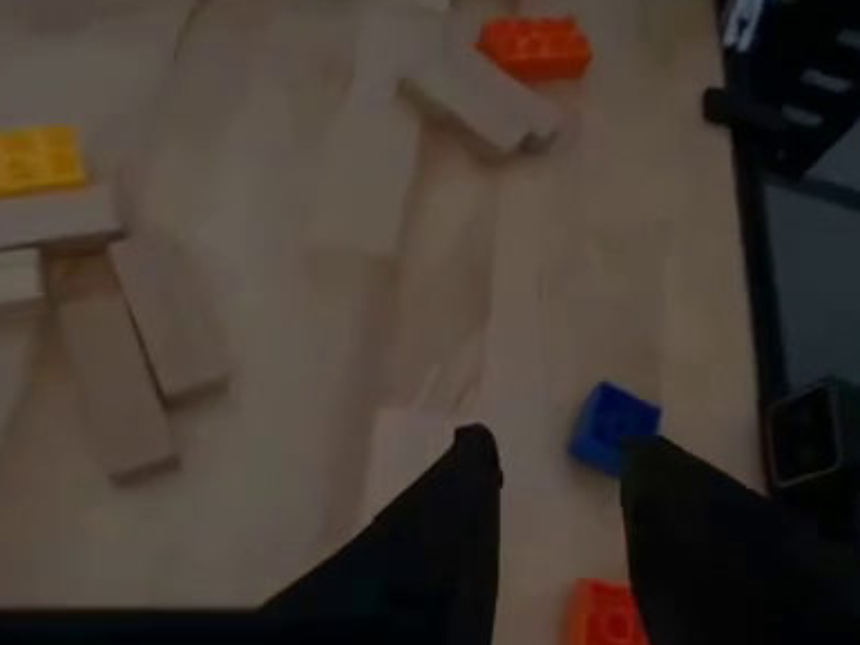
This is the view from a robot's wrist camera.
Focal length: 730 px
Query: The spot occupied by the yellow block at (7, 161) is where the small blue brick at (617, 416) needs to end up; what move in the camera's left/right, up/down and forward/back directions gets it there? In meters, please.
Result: left: 0.261 meters, then up: 0.109 meters, then back: 0.023 meters
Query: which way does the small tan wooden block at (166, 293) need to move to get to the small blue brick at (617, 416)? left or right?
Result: right
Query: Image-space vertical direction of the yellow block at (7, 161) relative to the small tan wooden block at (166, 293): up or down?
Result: up
